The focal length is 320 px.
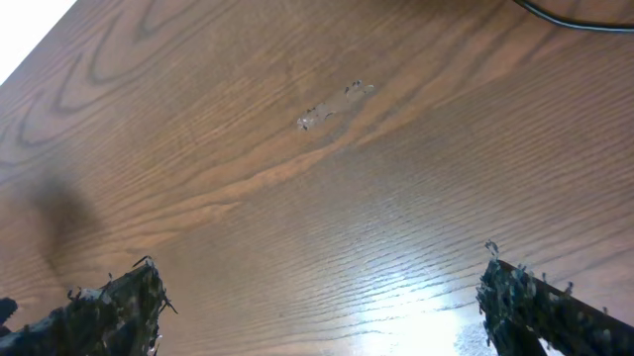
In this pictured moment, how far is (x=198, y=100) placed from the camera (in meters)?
0.368

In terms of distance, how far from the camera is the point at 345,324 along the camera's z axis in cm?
32.0

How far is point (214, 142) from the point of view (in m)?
0.363

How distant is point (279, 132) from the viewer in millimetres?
330

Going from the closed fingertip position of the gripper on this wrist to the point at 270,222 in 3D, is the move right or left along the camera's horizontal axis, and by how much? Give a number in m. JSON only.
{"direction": "left", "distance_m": 0.046}

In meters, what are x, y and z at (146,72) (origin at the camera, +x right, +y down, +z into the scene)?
(-0.209, -0.129, 0.397)

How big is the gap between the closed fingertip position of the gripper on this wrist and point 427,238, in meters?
0.214

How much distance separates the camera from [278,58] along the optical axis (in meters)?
0.324

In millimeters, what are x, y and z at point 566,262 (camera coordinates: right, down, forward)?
(194, 66, 244)

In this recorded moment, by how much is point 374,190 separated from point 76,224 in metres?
0.451

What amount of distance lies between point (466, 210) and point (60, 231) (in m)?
0.568

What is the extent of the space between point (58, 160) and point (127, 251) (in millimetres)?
187

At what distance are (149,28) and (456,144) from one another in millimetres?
375

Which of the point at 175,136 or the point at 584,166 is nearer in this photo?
the point at 584,166

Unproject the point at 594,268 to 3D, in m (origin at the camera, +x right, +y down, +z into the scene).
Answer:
(0.210, 0.069, 0.238)

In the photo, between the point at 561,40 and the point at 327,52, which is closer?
the point at 561,40

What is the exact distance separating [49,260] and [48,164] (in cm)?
15.5

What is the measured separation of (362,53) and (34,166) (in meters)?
0.543

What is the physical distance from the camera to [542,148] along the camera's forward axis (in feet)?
0.798

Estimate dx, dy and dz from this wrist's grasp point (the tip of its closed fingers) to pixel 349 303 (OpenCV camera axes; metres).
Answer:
(0.035, 0.090, 0.222)

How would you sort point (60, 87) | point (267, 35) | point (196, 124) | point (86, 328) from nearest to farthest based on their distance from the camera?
1. point (86, 328)
2. point (267, 35)
3. point (196, 124)
4. point (60, 87)

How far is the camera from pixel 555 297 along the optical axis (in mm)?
67

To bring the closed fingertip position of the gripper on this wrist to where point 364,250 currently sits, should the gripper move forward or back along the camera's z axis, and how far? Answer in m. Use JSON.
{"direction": "forward", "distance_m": 0.211}

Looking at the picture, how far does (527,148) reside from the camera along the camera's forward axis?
247 millimetres

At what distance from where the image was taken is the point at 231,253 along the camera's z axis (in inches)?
14.46

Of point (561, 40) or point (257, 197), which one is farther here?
point (257, 197)

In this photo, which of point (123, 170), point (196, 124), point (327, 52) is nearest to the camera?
point (327, 52)
